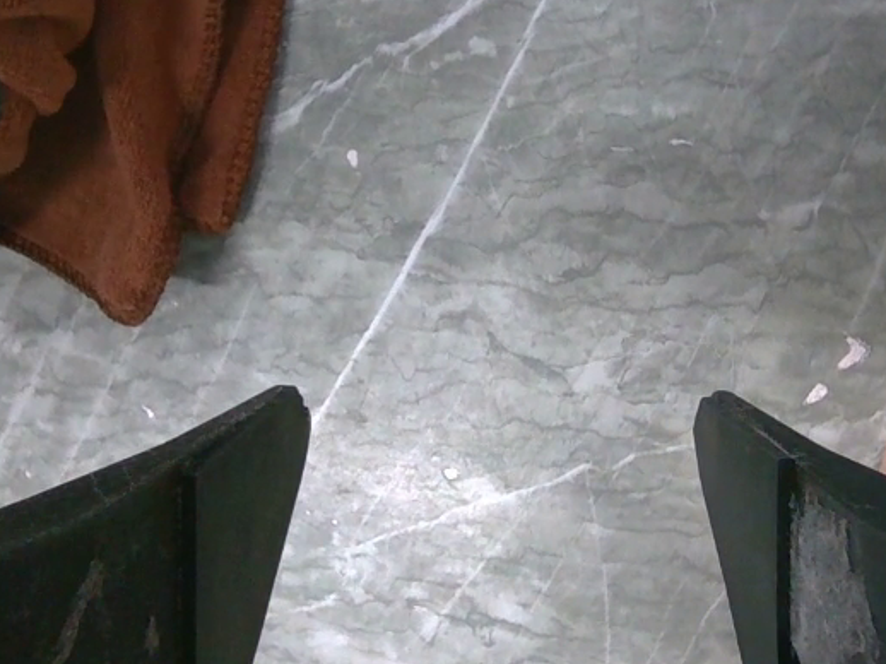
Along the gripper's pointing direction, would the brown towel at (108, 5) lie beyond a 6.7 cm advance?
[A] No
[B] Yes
[B]

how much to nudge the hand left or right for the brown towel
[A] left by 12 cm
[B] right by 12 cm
[A]

